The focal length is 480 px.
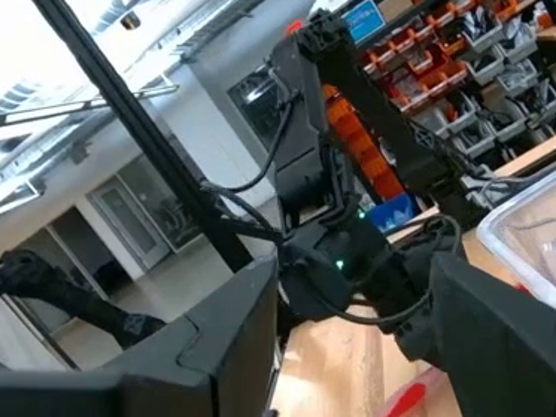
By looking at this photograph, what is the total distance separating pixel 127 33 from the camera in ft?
14.814

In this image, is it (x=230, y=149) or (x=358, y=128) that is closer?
(x=358, y=128)

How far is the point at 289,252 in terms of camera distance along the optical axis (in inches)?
16.85

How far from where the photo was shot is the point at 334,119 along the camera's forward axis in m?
2.748

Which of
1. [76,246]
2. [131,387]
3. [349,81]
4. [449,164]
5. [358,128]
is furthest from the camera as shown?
[76,246]

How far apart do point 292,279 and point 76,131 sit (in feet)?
15.382

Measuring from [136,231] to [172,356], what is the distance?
16.226 feet

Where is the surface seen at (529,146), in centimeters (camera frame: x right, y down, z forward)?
(120.6, -29.6, 221.9)

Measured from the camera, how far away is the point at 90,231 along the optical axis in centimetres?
479.9

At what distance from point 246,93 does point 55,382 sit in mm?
5018

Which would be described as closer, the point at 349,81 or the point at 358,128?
the point at 349,81

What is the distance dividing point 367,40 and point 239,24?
2.929 m

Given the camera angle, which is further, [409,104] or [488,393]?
[409,104]

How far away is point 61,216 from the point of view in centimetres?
476.9

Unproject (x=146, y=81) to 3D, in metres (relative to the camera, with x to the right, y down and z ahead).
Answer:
(-1.313, -1.287, 4.857)

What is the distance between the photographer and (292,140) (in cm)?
49.8

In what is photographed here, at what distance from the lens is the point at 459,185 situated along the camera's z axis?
74.9cm

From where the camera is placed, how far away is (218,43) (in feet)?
15.874

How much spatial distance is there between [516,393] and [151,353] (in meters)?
0.052

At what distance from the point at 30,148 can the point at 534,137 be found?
430.9 centimetres

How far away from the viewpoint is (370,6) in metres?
2.186

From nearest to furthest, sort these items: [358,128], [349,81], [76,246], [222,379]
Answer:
[222,379] < [349,81] < [358,128] < [76,246]

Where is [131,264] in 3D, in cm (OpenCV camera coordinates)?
(-144.0, 54.8, 487.0)
